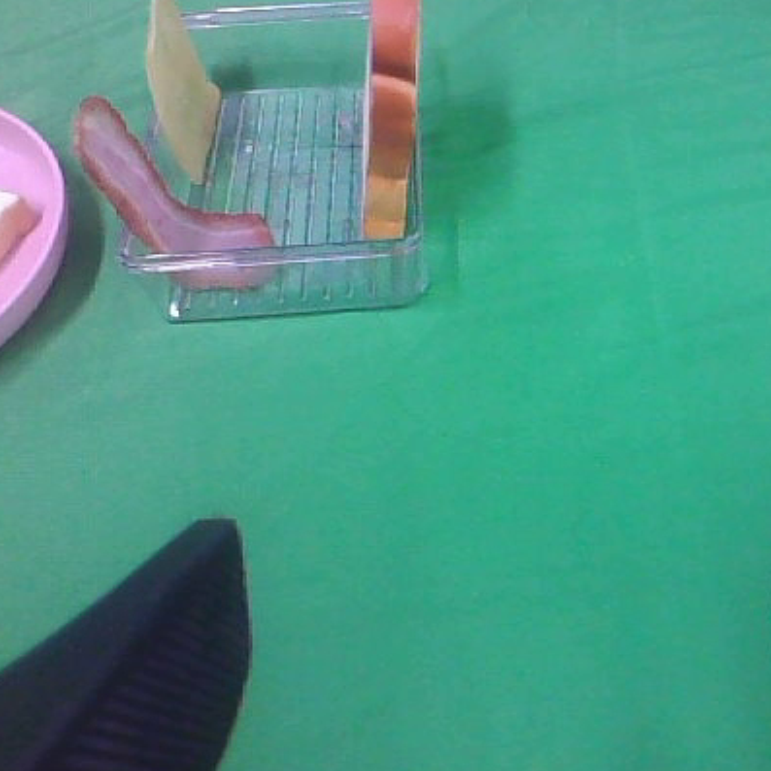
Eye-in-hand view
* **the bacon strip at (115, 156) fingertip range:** 0.363m
